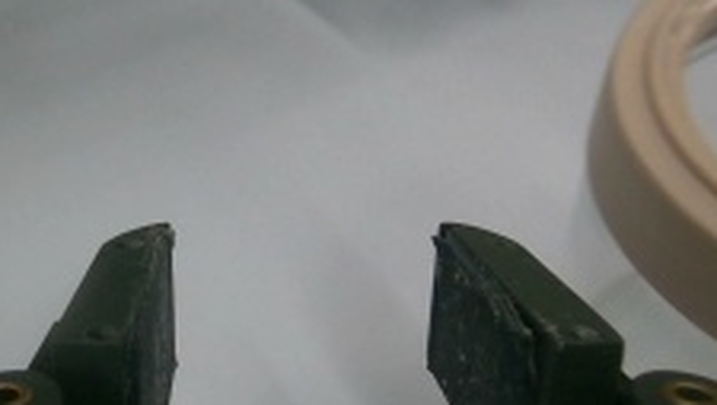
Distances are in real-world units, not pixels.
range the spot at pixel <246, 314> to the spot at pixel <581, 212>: 9.8cm
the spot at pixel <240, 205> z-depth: 22.0cm
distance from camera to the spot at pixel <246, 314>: 19.3cm
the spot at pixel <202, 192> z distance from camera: 22.4cm
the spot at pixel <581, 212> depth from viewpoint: 20.6cm
